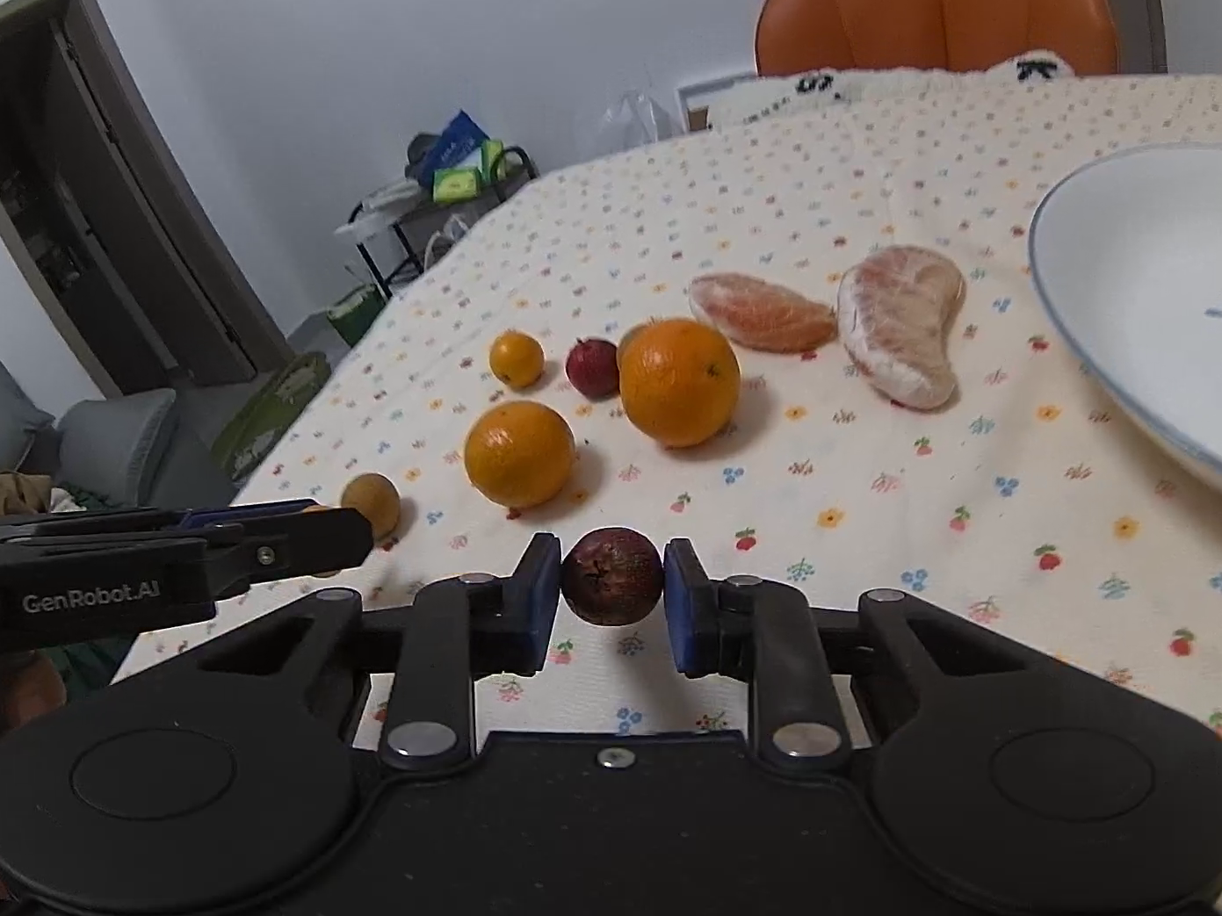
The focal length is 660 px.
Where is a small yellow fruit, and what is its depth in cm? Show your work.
Position in the image: (517, 358)
Edges: (493, 342), (539, 375)
Apparent size = √((539 − 493)² + (375 − 342)²) = 57 px
Real size ≈ 2.6 cm
Distance from the camera = focal length × real size / apparent size = 660 × 2.6 / 57 = 30.1 cm
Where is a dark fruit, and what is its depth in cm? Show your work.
Position in the image: (614, 576)
Edges: (611, 527), (611, 625)
Apparent size = 625 − 527 = 98 px
Real size ≈ 2.0 cm
Distance from the camera = focal length × real size / apparent size = 660 × 2.0 / 98 = 13.5 cm
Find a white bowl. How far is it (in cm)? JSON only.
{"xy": [1166, 256], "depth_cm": 18.8}
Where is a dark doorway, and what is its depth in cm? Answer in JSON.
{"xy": [87, 196], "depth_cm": 222.8}
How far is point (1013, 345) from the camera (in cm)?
20.2
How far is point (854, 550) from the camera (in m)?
0.172
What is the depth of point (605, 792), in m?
0.051
